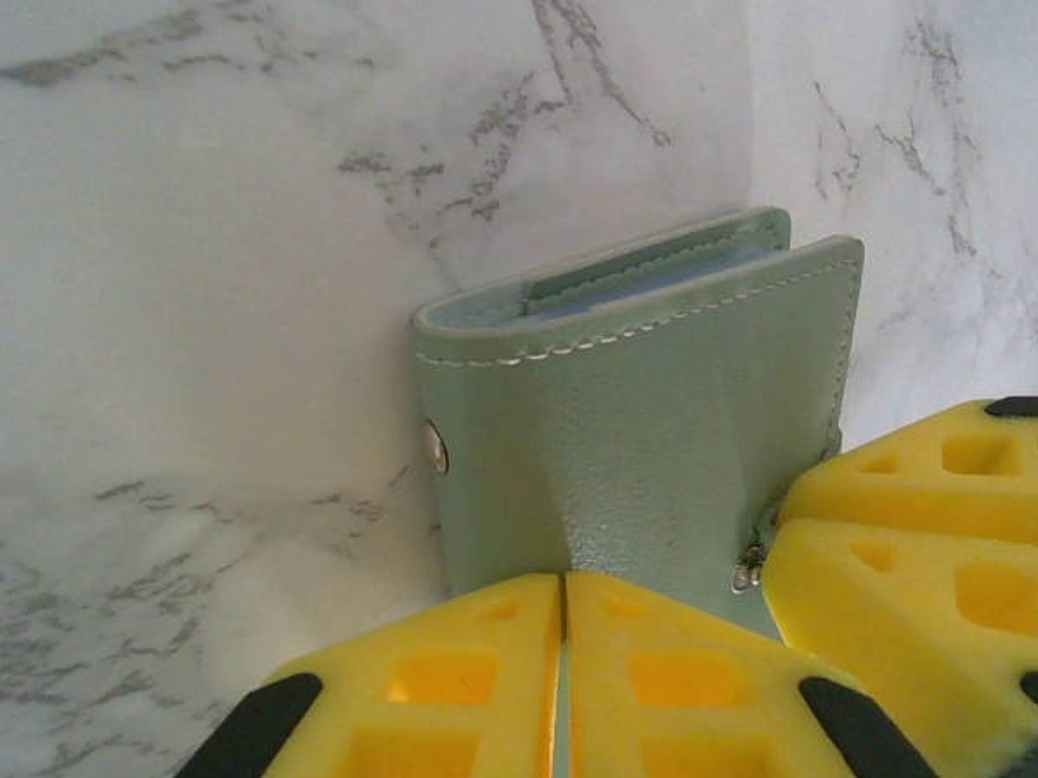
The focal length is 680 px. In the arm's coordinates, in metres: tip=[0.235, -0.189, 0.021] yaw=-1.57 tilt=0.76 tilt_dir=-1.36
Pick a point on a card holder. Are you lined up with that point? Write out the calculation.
Card holder: pixel (642, 418)
Spot straight below the gripper: (499, 564)
Gap right in the picture ≈ 0.009 m
Gap up in the picture ≈ 0.028 m
Picture right, in the arm's axes = (cos(yaw), sin(yaw)) = (cos(-1.57), sin(-1.57)) = (0.001, -1.000)
Picture up, in the arm's axes = (-sin(yaw), cos(yaw)) = (1.000, 0.001)
Move = gap right * picture right + gap up * picture up = 0.009 * (0.001, -1.000) + 0.028 * (1.000, 0.001) = (0.028, -0.009) m
Goal = tip + move = (0.235, -0.189) + (0.028, -0.009) = (0.263, -0.198) m
Length of the move = sqrt(0.028^2 + (-0.009)^2) = 0.029 m
Lined up (within 0.02 m)? 0.029 >= 0.02, so no
